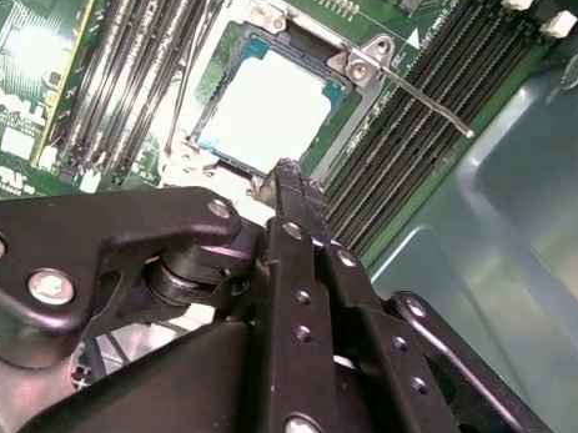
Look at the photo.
**How far back from the lens is the point at (456,116)?
A. 14.1 cm
B. 22.7 cm**
B

**Depth to the point at (270,412), please.
A. 13.3 cm
B. 2.9 cm
C. 6.2 cm**
C

**Which is nearest the camera out of the point at (152,90) and the point at (251,231)?
A. the point at (152,90)
B. the point at (251,231)**
B

**Say the depth of the point at (405,65).
A. 21.6 cm
B. 31.2 cm**
A

